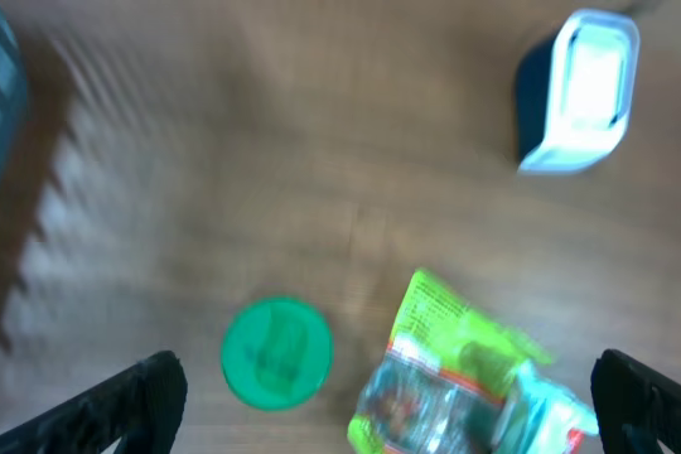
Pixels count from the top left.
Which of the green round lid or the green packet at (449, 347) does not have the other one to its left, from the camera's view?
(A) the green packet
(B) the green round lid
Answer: B
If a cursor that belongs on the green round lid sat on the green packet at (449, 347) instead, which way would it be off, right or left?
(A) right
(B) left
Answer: A
